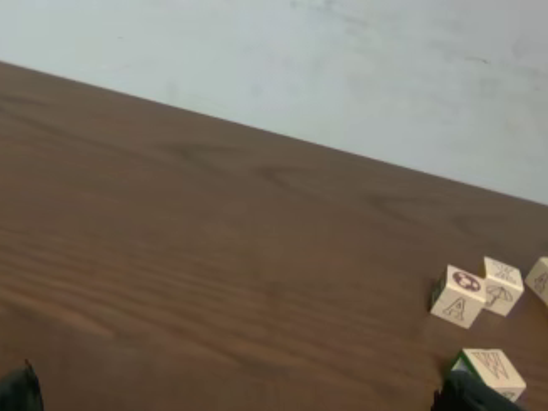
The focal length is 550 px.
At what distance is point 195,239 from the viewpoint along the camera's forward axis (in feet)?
1.339

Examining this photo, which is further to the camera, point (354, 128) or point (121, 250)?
point (354, 128)

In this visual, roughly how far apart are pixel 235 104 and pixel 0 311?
366 mm

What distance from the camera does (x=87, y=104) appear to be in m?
0.543

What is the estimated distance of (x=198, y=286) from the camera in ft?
1.200

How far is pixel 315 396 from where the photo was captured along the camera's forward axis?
0.317 meters

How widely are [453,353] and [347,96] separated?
0.310 meters

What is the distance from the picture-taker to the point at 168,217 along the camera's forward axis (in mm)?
421

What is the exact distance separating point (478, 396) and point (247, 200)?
0.399m

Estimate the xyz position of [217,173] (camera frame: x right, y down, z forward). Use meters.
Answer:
(-0.053, -0.029, 0.500)

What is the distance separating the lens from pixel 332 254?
0.446 metres

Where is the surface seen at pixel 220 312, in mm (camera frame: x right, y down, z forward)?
(-35, 69, 350)

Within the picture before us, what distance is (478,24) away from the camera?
56.4 centimetres

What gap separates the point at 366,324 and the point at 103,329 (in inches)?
7.08

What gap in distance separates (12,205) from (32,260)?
63 mm

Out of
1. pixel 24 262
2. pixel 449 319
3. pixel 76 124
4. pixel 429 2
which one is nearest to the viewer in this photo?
pixel 24 262

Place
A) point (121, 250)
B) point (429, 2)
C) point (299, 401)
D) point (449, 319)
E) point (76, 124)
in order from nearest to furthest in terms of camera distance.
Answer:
point (299, 401) → point (121, 250) → point (449, 319) → point (76, 124) → point (429, 2)

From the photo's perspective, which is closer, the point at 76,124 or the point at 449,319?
the point at 449,319

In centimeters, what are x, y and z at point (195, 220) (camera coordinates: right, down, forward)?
(-6.3, 1.2, 42.7)

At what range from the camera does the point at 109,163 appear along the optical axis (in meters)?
0.460

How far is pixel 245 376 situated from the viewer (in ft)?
1.027

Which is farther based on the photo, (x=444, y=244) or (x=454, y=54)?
(x=454, y=54)

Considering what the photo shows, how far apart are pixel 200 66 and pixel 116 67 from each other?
0.298ft
